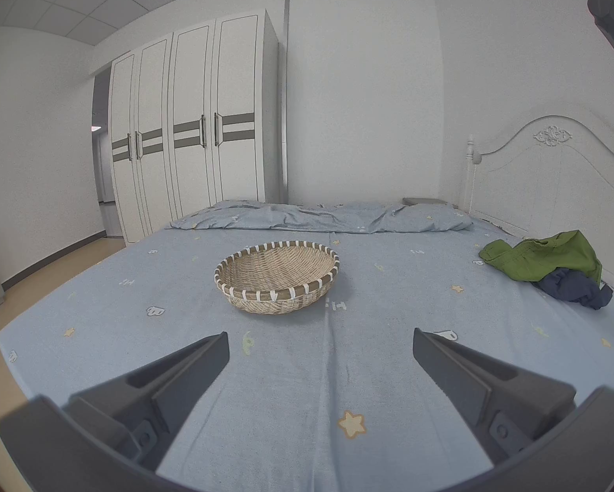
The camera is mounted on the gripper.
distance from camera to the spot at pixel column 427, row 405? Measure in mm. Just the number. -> 205
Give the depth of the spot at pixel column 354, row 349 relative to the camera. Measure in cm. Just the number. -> 31.8
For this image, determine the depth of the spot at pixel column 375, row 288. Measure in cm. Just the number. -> 48.2
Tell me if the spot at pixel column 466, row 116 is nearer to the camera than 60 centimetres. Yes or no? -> No.
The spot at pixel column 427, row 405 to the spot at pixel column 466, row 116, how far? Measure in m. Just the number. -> 1.901
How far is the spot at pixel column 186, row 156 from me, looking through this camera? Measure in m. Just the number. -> 1.344
